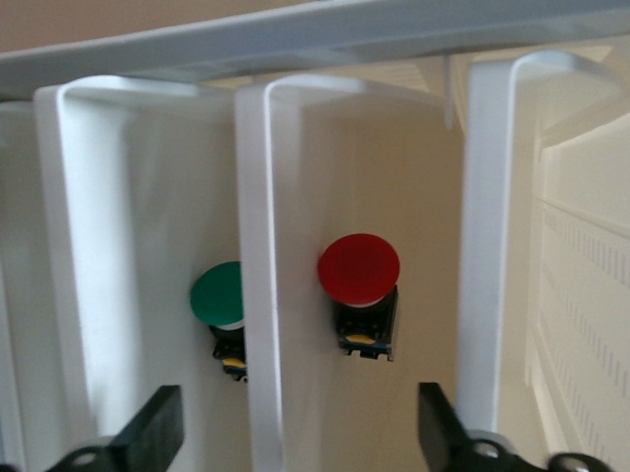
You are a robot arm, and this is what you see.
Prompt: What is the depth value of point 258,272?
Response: 14.2 cm

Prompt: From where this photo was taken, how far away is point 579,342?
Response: 26.9 cm

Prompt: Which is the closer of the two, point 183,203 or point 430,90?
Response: point 430,90

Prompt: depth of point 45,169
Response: 14.5 cm

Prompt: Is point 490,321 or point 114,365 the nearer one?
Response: point 490,321

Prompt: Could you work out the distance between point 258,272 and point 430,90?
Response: 10.1 cm

